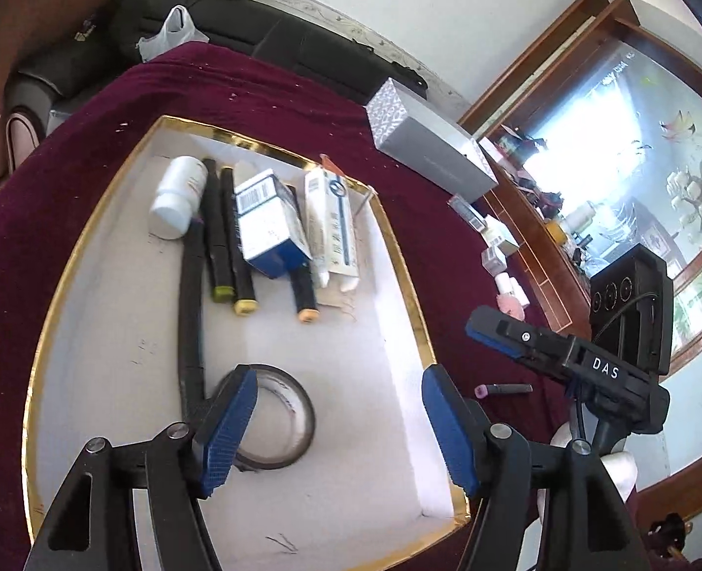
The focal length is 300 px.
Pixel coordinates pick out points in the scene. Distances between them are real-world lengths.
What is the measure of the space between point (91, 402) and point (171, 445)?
88 mm

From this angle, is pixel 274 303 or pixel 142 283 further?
pixel 274 303

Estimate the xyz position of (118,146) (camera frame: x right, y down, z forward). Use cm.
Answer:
(-20.6, -12.8, 19.0)

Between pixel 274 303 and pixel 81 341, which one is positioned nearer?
pixel 81 341

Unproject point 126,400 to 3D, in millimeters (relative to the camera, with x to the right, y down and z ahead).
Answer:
(-112, 57, 112)

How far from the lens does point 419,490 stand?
0.176 m

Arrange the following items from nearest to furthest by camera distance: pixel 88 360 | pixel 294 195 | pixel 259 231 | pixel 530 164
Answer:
pixel 88 360 < pixel 259 231 < pixel 294 195 < pixel 530 164

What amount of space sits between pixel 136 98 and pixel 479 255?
588mm

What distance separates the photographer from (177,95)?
27.8cm

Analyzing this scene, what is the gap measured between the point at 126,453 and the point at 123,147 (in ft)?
0.853

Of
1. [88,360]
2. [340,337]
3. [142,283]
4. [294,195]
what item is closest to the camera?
[88,360]

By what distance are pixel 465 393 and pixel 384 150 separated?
1.467 feet

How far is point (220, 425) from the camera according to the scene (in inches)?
2.93

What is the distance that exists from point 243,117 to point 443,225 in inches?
14.19

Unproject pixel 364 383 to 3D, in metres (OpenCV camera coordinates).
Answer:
(0.010, 0.071, 0.211)

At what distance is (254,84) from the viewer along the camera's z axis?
0.412 m

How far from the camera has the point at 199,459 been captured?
61 millimetres

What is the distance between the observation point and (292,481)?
0.457 ft

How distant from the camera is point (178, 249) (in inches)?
7.05

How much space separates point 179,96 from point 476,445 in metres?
0.430

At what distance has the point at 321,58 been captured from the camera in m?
1.161

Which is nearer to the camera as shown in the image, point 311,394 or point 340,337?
point 311,394

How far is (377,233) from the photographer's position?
0.290 m
